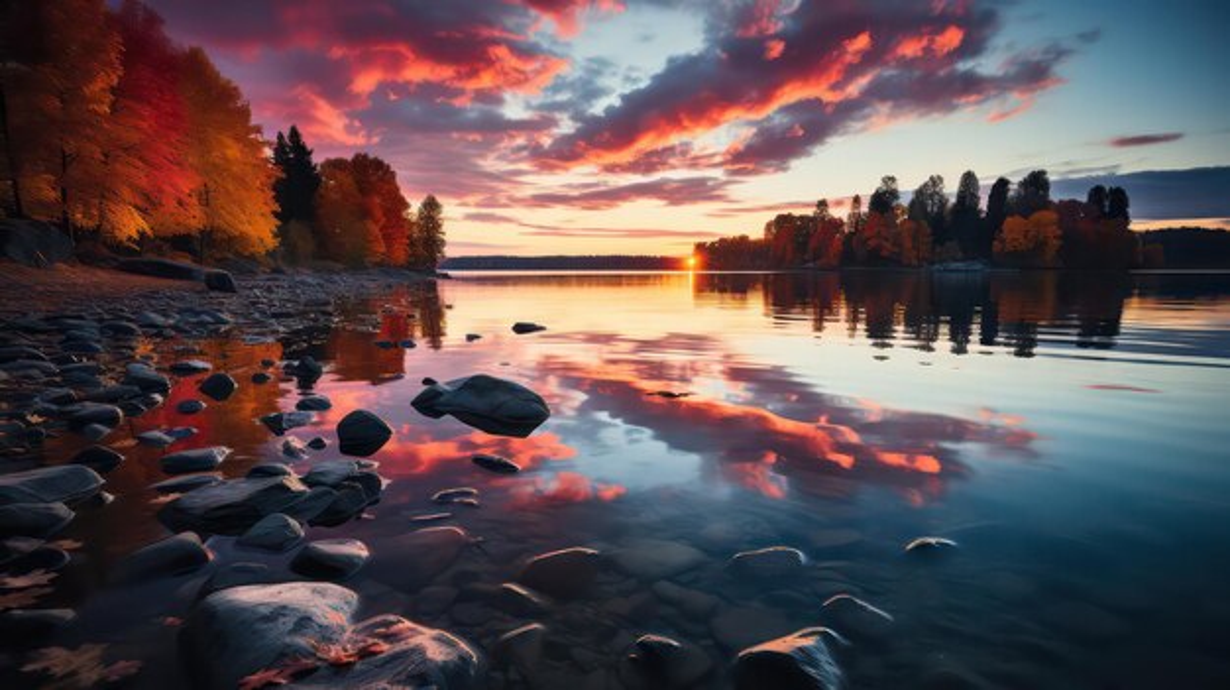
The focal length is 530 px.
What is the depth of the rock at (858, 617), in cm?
276.2
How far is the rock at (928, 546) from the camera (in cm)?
346.9
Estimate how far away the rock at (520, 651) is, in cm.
255.5
